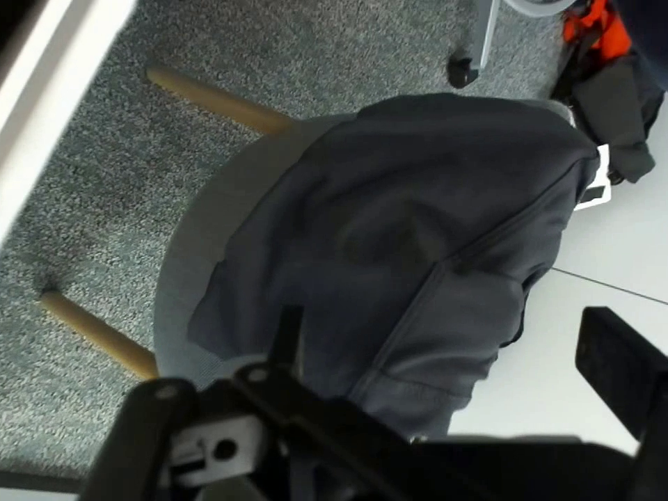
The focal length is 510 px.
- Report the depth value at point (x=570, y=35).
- 152.6 cm.
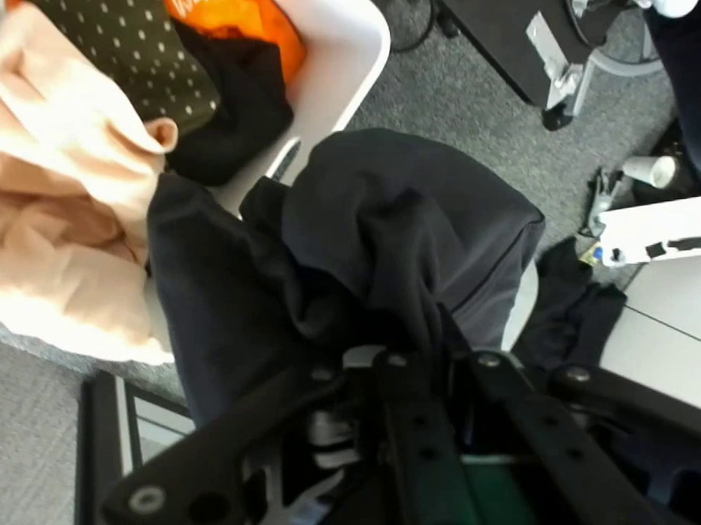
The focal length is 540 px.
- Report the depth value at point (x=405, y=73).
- 123.1 cm.
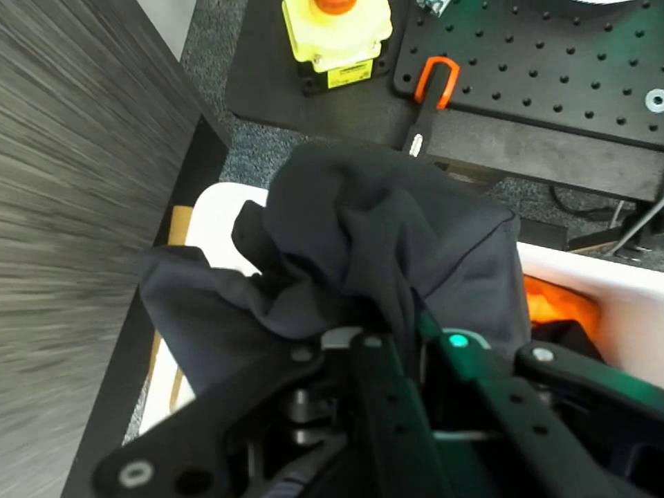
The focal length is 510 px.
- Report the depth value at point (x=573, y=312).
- 47.8 cm.
